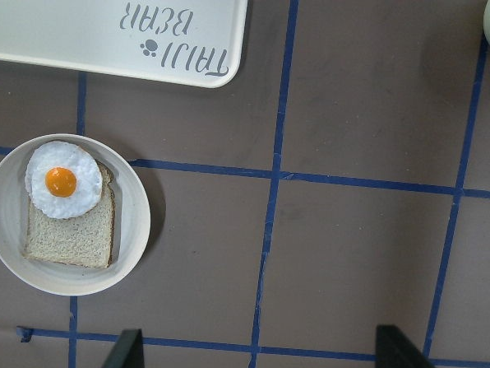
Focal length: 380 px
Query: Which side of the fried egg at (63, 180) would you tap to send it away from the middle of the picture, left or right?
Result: Right.
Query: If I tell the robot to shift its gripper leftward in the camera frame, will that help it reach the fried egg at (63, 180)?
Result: Yes.
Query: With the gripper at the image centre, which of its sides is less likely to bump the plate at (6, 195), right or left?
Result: Right.
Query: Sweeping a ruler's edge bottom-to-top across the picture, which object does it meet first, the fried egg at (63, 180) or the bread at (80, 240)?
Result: The bread.
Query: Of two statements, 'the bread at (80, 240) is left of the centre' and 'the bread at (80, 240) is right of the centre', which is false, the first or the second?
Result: The second.
